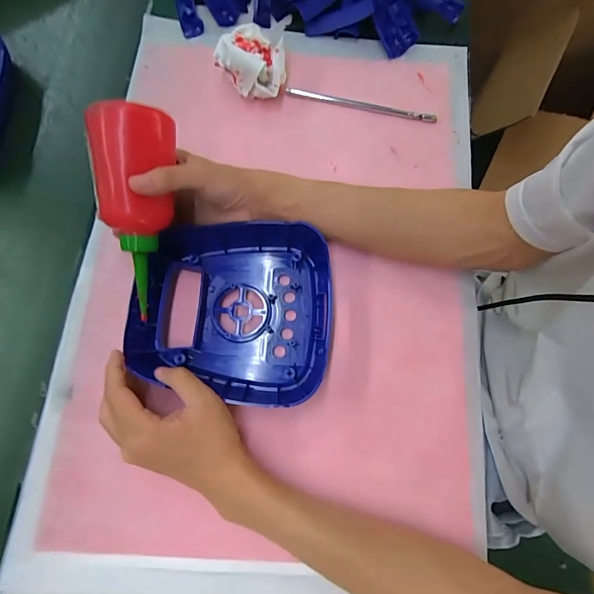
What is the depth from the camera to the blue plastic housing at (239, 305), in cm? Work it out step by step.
Edges: (125, 325), (333, 324)
Real size across the line of sight ≈ 19.4 cm
Size in the image = sqrt((333 - 125)^2 + (325 - 324)^2) = 208 px
Focal length ≈ 370 px
Distance = focal length * real size / size in the image = 370 * 19.4 / 208 = 34.5 cm
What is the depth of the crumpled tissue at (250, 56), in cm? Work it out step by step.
Edges: (250, 21), (250, 99)
Real size across the line of sight ≈ 8.6 cm
Size in the image = 99 - 21 = 78 px
Distance = focal length * real size / size in the image = 370 * 8.6 / 78 = 40.8 cm
